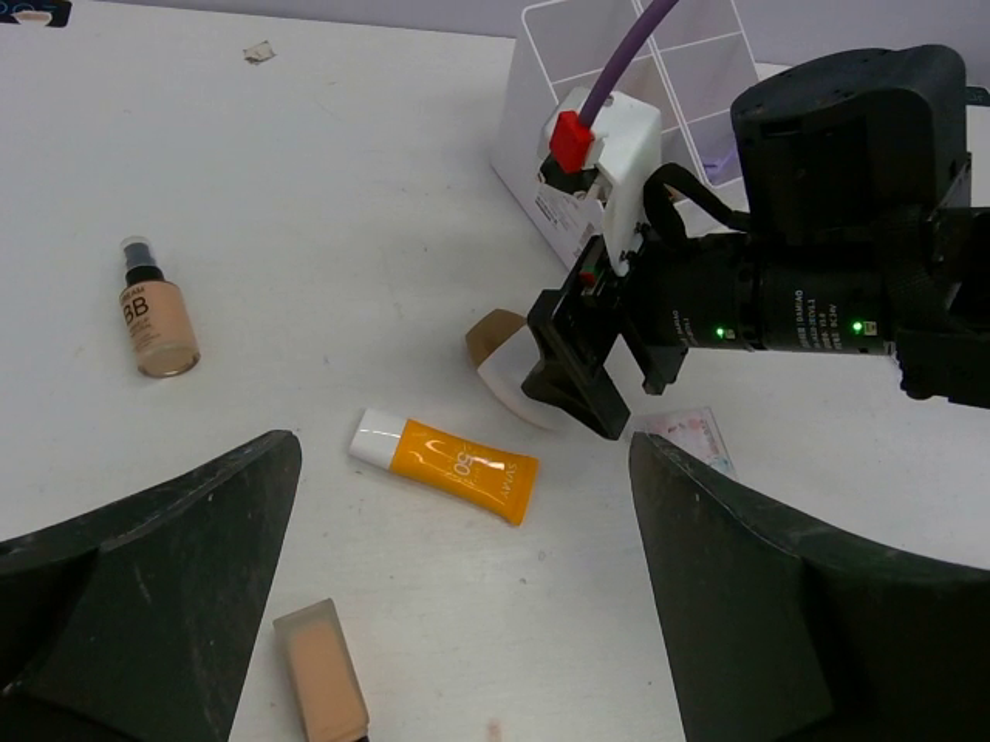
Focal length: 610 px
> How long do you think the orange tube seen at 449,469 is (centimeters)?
Approx. 11.7 centimeters.
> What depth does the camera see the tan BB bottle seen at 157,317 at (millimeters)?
Approx. 366 millimeters.
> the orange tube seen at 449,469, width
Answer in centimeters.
Approx. 3.5 centimeters.
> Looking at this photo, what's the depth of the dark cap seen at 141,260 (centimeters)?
Approx. 39.2 centimeters.
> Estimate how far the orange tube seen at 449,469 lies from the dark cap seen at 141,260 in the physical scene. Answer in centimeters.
Approx. 24.2 centimeters.
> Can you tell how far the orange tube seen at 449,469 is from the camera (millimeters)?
Approx. 376 millimeters.
